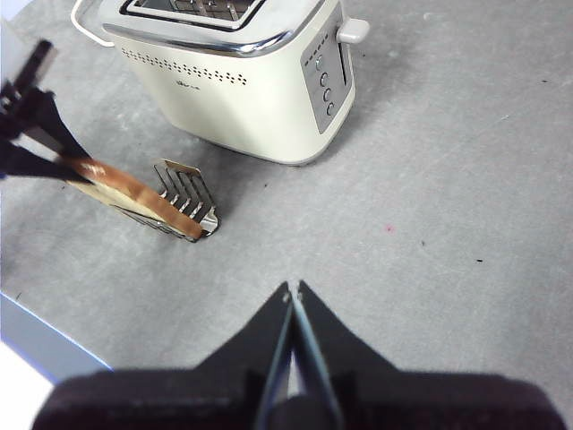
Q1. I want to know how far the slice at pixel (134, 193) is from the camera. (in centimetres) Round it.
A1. It's about 37 cm away.

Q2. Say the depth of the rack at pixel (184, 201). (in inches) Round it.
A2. About 20 in from the camera.

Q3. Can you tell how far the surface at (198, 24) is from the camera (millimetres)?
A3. Depth: 371 mm.

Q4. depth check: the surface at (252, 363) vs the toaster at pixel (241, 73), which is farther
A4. The toaster at pixel (241, 73), I'd say.

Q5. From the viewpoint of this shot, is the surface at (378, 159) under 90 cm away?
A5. Yes.

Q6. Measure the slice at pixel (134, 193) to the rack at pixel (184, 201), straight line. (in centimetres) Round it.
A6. Straight line: 13 cm.

